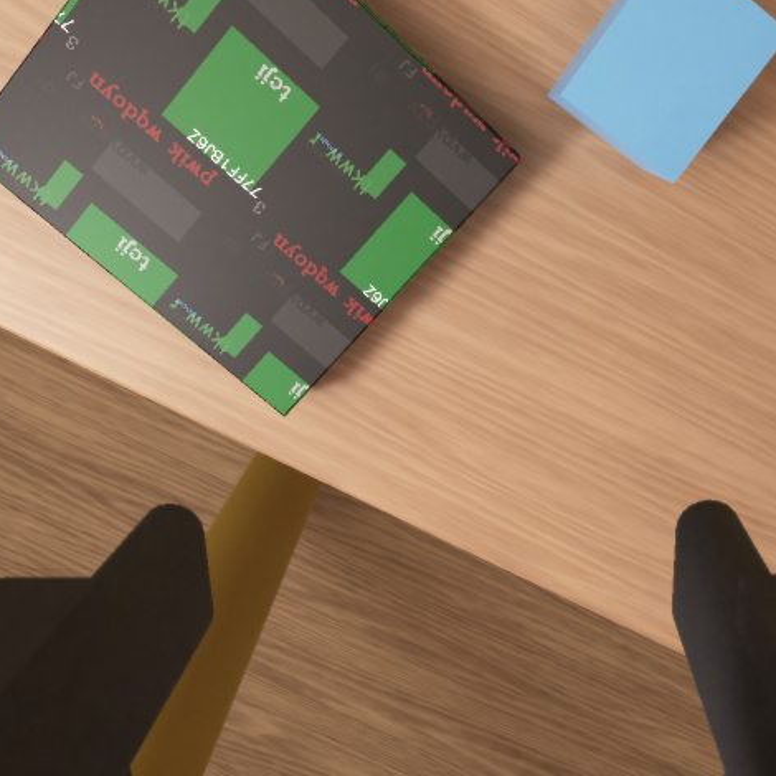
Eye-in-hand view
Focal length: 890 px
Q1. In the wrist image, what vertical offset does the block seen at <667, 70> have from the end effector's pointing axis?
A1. 7.5 centimeters up

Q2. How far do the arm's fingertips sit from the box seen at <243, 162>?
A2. roughly 15.6 centimeters

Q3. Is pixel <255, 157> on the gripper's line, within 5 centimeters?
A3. no

